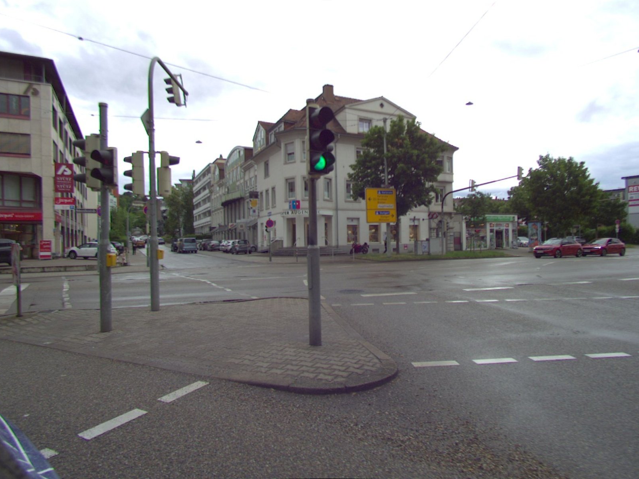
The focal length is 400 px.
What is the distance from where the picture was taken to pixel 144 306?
9194 mm

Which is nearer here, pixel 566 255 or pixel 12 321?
pixel 12 321

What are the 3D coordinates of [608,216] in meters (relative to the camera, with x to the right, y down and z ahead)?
(43.60, -3.33, 58.92)

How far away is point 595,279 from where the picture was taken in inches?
515

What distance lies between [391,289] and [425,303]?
9.37 feet

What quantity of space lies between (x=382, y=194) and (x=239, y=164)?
1391 inches

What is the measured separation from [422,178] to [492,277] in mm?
15551

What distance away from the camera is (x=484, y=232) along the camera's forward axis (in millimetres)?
48607

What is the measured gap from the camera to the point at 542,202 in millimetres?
42448

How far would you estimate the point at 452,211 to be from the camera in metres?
43.9

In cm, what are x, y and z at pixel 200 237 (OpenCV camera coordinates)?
(-2319, -35, 7825)

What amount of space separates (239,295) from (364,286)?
392cm

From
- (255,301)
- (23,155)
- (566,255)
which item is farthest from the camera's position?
(23,155)

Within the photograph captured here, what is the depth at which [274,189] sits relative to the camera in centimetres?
4207

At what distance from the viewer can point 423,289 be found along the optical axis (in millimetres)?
11264

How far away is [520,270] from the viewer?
681 inches

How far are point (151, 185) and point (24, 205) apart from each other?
1349 inches

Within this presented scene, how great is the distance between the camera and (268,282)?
13836mm

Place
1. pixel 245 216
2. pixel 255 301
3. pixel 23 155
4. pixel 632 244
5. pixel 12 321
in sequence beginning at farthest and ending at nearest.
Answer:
pixel 632 244 > pixel 245 216 > pixel 23 155 > pixel 255 301 > pixel 12 321

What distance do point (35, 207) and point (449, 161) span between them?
40.3 m

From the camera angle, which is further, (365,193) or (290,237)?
(290,237)

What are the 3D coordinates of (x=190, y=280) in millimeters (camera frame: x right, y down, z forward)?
(-5270, 1616, 16417)

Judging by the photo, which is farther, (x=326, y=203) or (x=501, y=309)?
(x=326, y=203)
